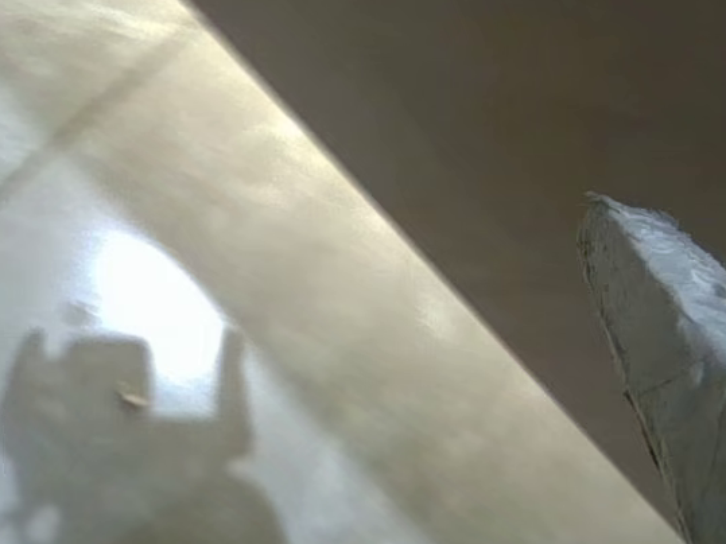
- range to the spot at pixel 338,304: 53 cm.
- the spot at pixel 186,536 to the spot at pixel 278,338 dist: 13 cm.
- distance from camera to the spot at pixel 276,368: 52 cm.
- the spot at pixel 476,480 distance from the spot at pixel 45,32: 37 cm.
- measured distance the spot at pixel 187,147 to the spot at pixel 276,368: 14 cm.
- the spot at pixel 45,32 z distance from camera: 50 cm.
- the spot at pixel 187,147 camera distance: 52 cm.
